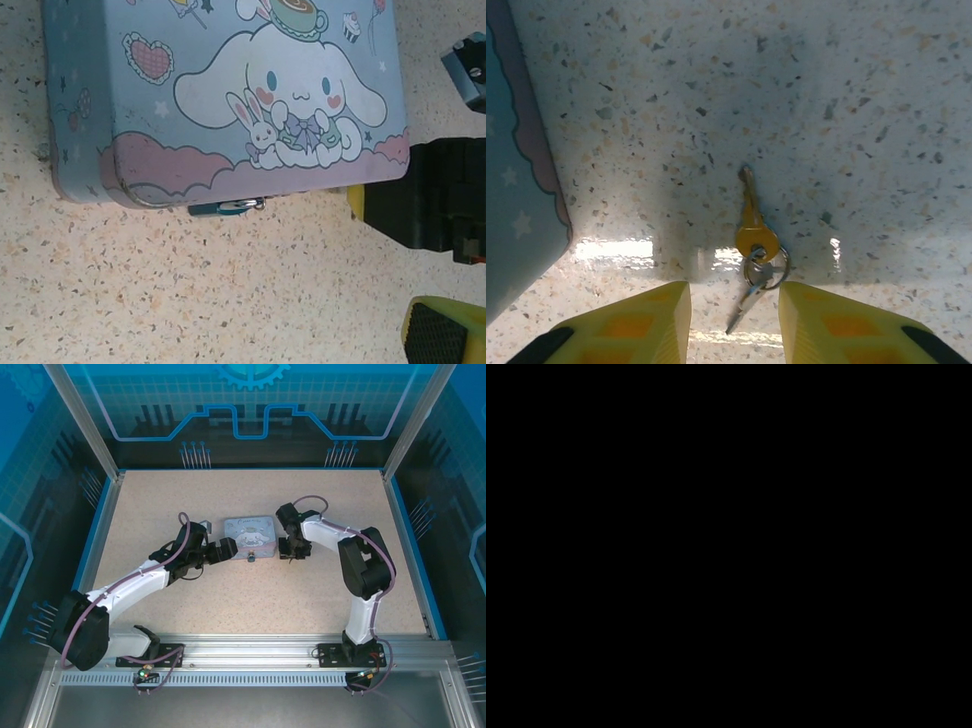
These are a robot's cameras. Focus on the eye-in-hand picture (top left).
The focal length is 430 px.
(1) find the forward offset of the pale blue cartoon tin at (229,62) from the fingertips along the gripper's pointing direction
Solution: 9 cm
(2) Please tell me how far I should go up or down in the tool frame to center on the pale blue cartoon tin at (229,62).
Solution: up by 3 cm
